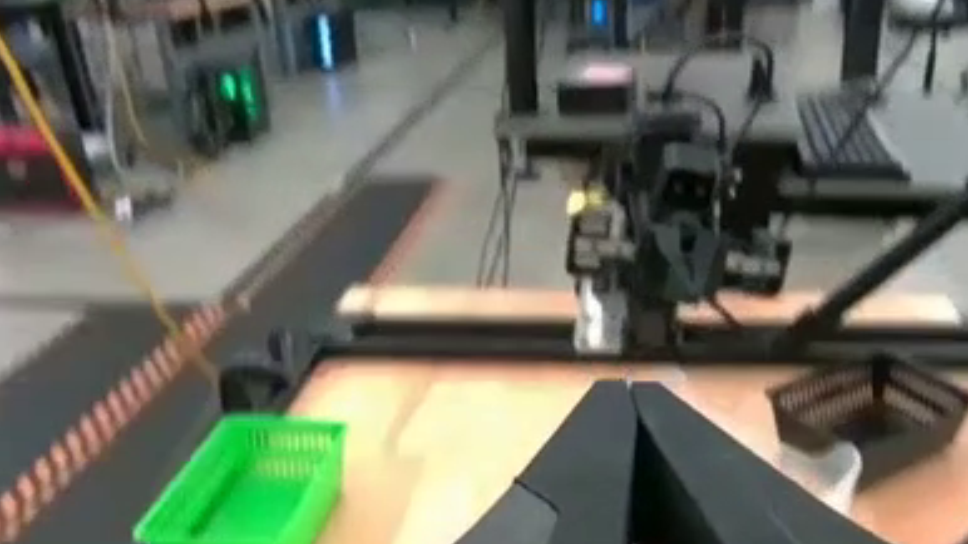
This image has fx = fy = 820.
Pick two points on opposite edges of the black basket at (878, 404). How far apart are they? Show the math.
Real span ≈ 12.5 cm
Opposite edges: (806, 377), (936, 452)
Span in the image = sqrt((936 - 806)^2 + (452 - 377)^2) = 150 px
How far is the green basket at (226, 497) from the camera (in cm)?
59.5
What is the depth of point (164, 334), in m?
2.52
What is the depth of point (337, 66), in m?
5.27
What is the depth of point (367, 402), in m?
0.81
